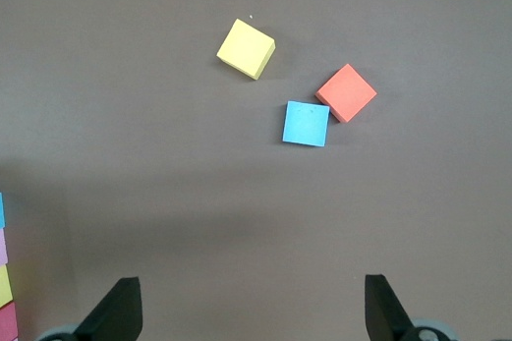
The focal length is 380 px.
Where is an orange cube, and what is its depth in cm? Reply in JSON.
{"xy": [347, 92], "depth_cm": 54.3}
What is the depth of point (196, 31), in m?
0.60
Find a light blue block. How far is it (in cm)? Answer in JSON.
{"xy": [306, 118], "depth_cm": 54.8}
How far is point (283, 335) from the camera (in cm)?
62.4
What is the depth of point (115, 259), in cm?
62.5
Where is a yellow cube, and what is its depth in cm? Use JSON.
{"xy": [247, 49], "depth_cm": 54.1}
